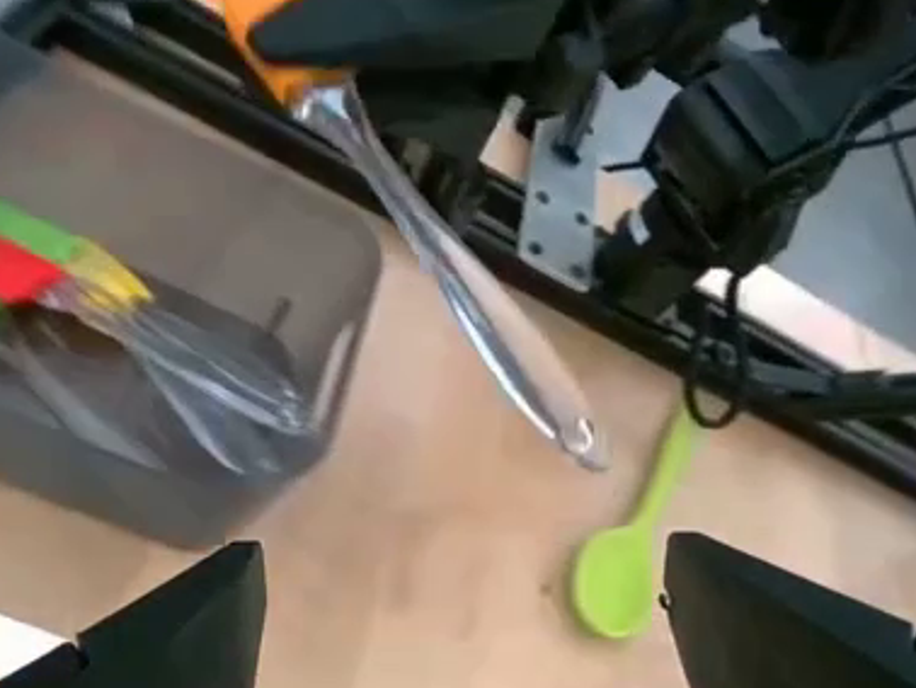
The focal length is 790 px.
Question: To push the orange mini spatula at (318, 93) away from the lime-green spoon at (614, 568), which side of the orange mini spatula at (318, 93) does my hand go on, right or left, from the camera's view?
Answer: right

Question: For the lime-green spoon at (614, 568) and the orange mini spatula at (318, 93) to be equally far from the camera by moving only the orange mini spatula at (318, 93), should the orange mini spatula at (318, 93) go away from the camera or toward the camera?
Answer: away from the camera

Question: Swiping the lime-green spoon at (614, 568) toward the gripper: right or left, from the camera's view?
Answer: left

